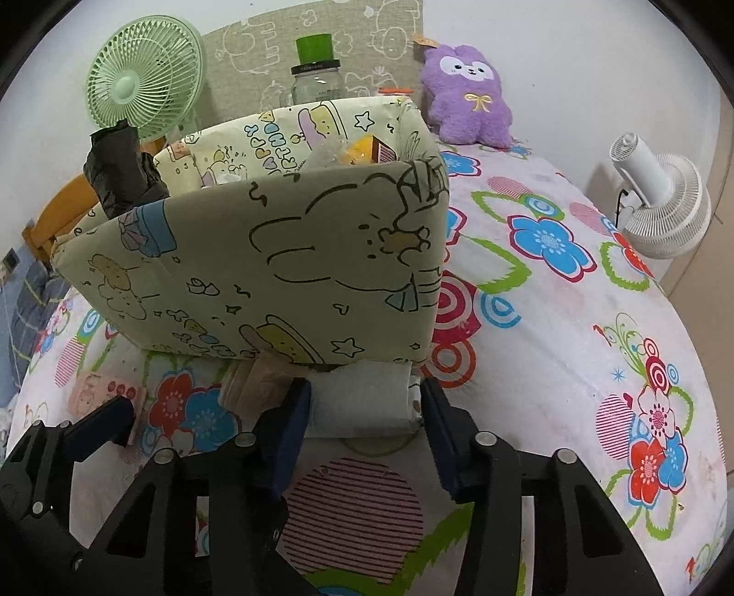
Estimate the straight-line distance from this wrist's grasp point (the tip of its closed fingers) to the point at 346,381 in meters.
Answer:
0.019

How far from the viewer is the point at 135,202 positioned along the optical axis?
9.1cm

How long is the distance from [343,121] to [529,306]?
0.175 metres

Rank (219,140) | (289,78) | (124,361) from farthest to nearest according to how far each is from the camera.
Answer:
1. (289,78)
2. (219,140)
3. (124,361)

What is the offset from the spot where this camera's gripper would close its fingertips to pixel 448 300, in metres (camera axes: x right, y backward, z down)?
(0.047, -0.030, -0.044)

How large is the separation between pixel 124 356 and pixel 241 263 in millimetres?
164

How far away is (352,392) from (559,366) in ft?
0.361

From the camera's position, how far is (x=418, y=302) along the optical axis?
9.4cm

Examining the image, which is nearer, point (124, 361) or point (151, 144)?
point (124, 361)

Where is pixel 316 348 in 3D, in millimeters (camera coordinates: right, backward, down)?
(-20, -119, 15)

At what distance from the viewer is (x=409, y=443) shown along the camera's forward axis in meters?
0.111

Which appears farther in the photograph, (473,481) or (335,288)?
(335,288)

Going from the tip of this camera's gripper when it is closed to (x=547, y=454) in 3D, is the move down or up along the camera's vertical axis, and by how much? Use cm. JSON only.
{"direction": "down", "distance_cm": 2.7}

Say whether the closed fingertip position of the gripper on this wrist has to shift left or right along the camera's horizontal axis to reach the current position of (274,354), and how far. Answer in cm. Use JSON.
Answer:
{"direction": "left", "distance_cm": 4.3}

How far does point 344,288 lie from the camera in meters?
0.090

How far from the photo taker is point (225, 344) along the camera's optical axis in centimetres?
12.6

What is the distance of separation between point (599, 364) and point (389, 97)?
8.55 inches

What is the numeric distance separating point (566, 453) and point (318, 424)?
0.312ft

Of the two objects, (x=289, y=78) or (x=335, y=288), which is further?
(x=289, y=78)

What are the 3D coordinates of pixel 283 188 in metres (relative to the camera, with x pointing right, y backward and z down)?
(-0.020, -0.063, -0.031)

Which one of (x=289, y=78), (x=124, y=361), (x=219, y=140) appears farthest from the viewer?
(x=289, y=78)

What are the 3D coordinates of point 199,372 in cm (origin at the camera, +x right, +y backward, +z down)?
(-9.5, -14.1, 3.4)

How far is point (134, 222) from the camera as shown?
67mm

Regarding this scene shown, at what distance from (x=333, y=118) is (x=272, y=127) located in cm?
4.7

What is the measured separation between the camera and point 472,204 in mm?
228

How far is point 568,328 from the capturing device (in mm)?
137

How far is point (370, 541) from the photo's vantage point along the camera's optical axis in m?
0.085
